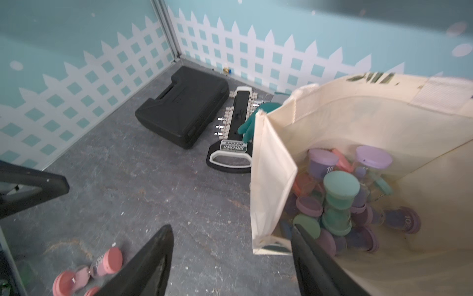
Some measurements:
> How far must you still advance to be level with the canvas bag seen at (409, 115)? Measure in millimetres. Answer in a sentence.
The remaining forward travel before the fingers are even with the canvas bag seen at (409, 115) is 139 mm.
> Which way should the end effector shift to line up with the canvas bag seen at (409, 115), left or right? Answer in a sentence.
To reach the canvas bag seen at (409, 115), the hand has to go right.
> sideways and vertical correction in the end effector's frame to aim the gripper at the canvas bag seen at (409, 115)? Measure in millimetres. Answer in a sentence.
In the gripper frame, pointing the fingers straight at the canvas bag seen at (409, 115) calls for a shift of 220 mm to the right and 25 mm up.
